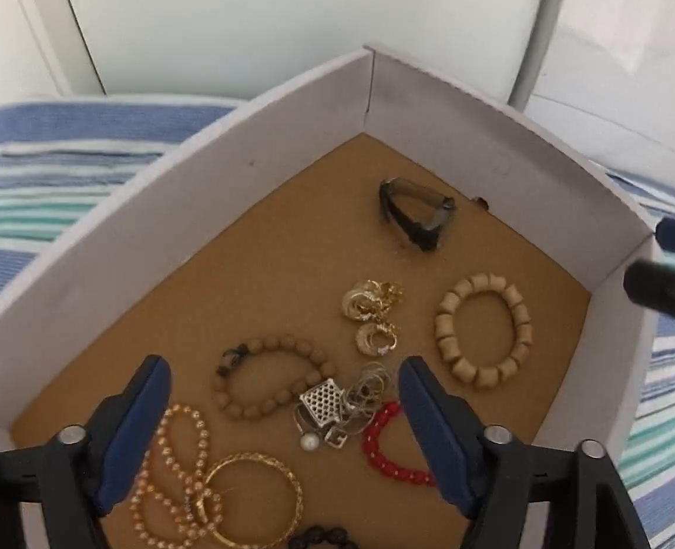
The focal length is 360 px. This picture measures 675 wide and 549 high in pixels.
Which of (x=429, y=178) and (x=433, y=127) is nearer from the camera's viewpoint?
(x=433, y=127)

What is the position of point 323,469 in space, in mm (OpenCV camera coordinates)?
(-5, 124, 208)

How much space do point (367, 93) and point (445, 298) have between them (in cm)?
20.8

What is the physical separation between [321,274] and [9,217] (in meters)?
0.36

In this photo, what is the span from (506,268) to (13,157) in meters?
0.55

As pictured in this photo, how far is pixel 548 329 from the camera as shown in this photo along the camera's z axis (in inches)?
10.55

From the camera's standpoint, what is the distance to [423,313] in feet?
0.88

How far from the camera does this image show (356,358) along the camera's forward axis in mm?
248

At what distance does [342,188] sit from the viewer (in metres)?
0.33

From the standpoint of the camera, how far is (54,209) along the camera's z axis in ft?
0.97

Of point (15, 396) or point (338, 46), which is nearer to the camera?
point (15, 396)

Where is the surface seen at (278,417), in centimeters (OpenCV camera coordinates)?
(-3.7, 9.4, 22.2)

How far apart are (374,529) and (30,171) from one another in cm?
48.8

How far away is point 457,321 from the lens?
10.49 inches

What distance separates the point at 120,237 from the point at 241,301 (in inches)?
3.96

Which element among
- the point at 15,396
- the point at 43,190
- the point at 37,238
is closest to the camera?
the point at 15,396

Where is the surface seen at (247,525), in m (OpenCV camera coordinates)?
(-0.050, 0.159, 0.184)

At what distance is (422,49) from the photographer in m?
0.32

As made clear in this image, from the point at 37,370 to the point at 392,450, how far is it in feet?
0.85

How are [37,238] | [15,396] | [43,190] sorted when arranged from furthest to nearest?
[43,190] → [37,238] → [15,396]

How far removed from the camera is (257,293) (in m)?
0.27

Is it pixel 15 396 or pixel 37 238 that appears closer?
pixel 15 396

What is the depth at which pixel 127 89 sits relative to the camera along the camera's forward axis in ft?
1.17
